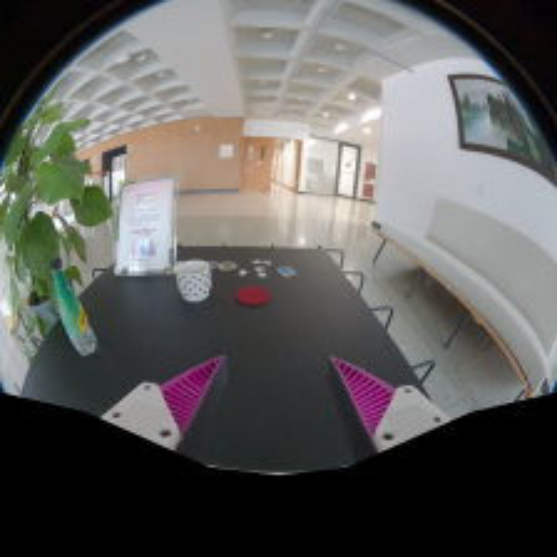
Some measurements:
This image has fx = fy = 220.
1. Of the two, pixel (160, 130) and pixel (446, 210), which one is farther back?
pixel (160, 130)
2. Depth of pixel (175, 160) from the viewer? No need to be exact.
20 feet
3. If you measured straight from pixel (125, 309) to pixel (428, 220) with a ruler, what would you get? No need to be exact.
9 feet
